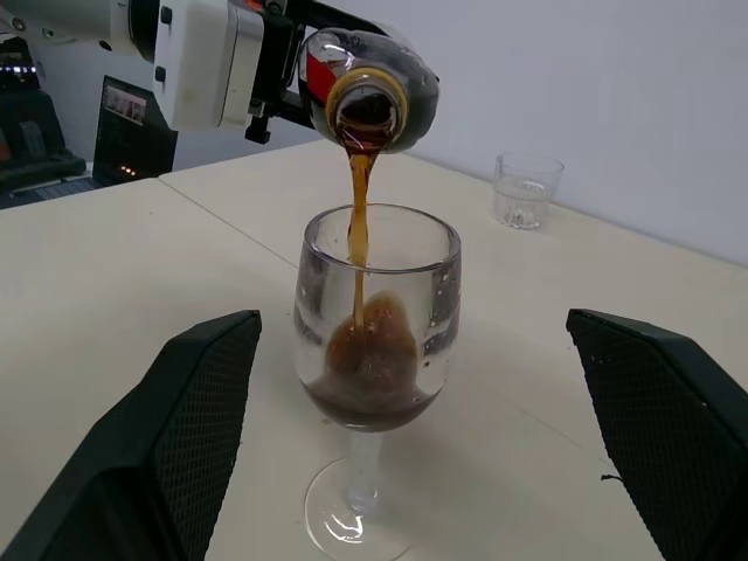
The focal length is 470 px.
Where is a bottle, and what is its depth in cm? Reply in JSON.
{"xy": [362, 75], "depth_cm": 14.7}
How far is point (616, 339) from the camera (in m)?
0.084
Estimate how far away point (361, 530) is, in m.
0.258
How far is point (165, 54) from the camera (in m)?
0.174
